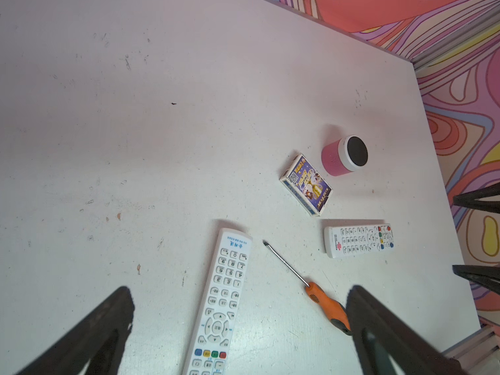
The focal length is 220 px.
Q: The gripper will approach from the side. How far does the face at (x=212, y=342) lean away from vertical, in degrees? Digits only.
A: 87
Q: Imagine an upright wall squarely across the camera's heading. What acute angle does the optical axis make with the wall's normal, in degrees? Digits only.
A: 60
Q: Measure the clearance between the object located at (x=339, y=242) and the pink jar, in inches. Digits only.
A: 3.5
